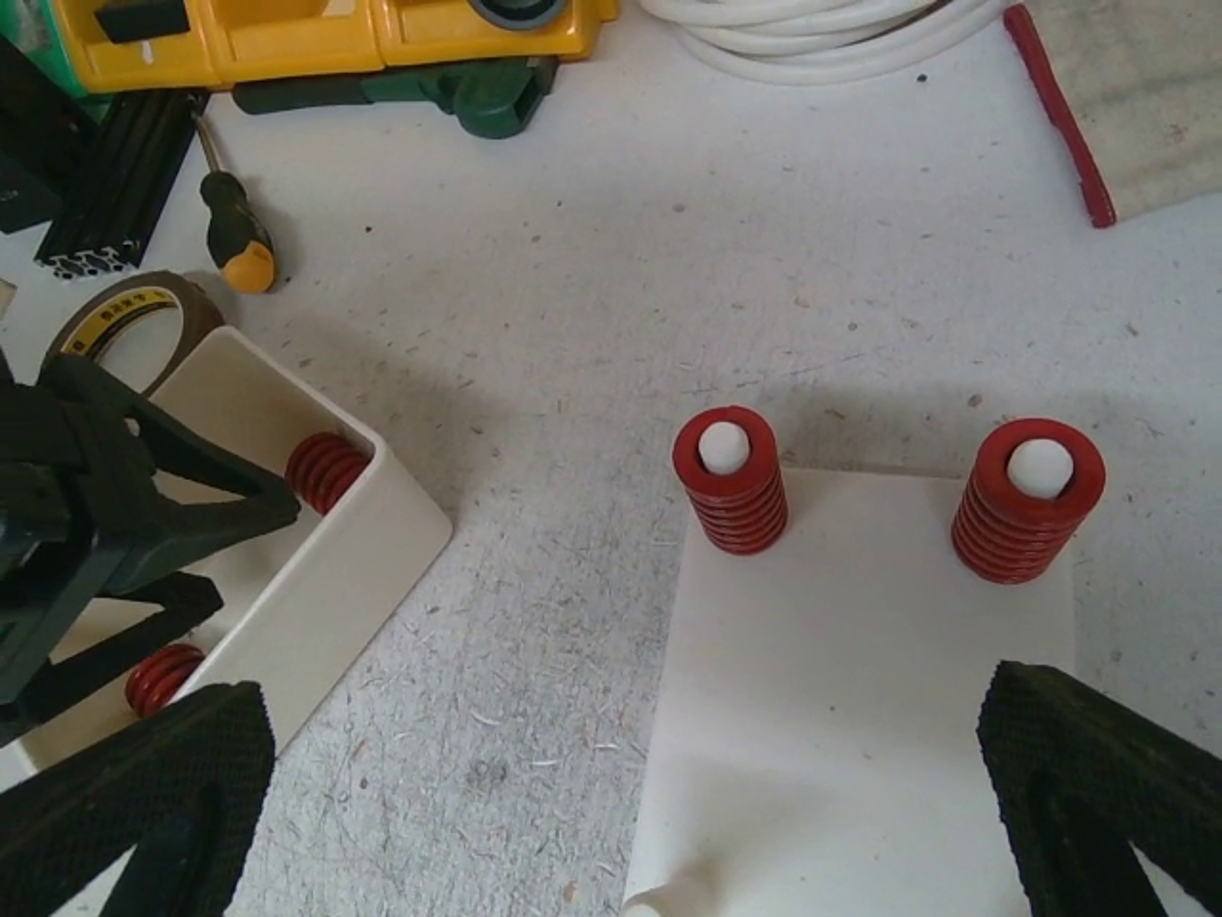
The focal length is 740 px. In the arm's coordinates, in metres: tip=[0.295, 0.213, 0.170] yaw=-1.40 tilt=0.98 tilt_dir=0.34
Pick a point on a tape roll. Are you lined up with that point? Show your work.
Tape roll: pixel (125, 304)
Going straight down, the gripper lands at: (735, 791)
Error right in the image ≈ -0.317 m
Error up in the image ≈ 0.246 m
Image right, in the arm's axes = (cos(yaw), sin(yaw)) = (cos(-1.40), sin(-1.40)) = (0.170, -0.985)
Image up, in the arm's axes = (-sin(yaw), cos(yaw)) = (0.985, 0.170)
Move = error right × image right + error up × image up = -0.317 × (0.170, -0.985) + 0.246 × (0.985, 0.170) = (0.188, 0.354) m
New position = tip + move = (0.295, 0.213) + (0.188, 0.354) = (0.483, 0.567) m
Distance to move = √(0.188² + 0.354²) = 0.401 m
Lined up (within 0.02 m)? 0.401 ≥ 0.02, so no
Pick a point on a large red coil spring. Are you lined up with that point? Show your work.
Large red coil spring: pixel (1007, 533)
Going straight down, the gripper lands at: (735, 791)
Error right in the image ≈ 0.081 m
Error up in the image ≈ 0.060 m
Image right, in the arm's axes = (cos(yaw), sin(yaw)) = (cos(-1.40), sin(-1.40)) = (0.170, -0.985)
Image up, in the arm's axes = (-sin(yaw), cos(yaw)) = (0.985, 0.170)
Move = error right × image right + error up × image up = 0.081 × (0.170, -0.985) + 0.060 × (0.985, 0.170) = (0.073, -0.070) m
New position = tip + move = (0.295, 0.213) + (0.073, -0.070) = (0.368, 0.143) m
Distance to move = √(0.073² + (-0.070)²) = 0.101 m
Lined up (within 0.02 m)? 0.101 ≥ 0.02, so no
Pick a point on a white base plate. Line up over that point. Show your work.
White base plate: pixel (816, 778)
Going straight down, the gripper lands at: (735, 791)
Error right in the image ≈ 0.024 m
Error up in the image ≈ 0.003 m
Image right, in the arm's axes = (cos(yaw), sin(yaw)) = (cos(-1.40), sin(-1.40)) = (0.170, -0.985)
Image up, in the arm's axes = (-sin(yaw), cos(yaw)) = (0.985, 0.170)
Move = error right × image right + error up × image up = 0.024 × (0.170, -0.985) + 0.003 × (0.985, 0.170) = (0.007, -0.023) m
New position = tip + move = (0.295, 0.213) + (0.007, -0.023) = (0.302, 0.190) m
Distance to move = √(0.007² + (-0.023)²) = 0.024 m
Lined up to begin with (within 0.02 m)? 0.024 ≥ 0.02, so no
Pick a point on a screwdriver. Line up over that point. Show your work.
Screwdriver: pixel (239, 243)
Going straight down, the gripper lands at: (735, 791)
Error right in the image ≈ -0.234 m
Error up in the image ≈ 0.260 m
Image right, in the arm's axes = (cos(yaw), sin(yaw)) = (cos(-1.40), sin(-1.40)) = (0.170, -0.985)
Image up, in the arm's axes = (-sin(yaw), cos(yaw)) = (0.985, 0.170)
Move = error right × image right + error up × image up = -0.234 × (0.170, -0.985) + 0.260 × (0.985, 0.170) = (0.216, 0.275) m
New position = tip + move = (0.295, 0.213) + (0.216, 0.275) = (0.511, 0.488) m
Distance to move = √(0.216² + 0.275²) = 0.350 m
Lined up to begin with (within 0.02 m)? 0.350 ≥ 0.02, so no
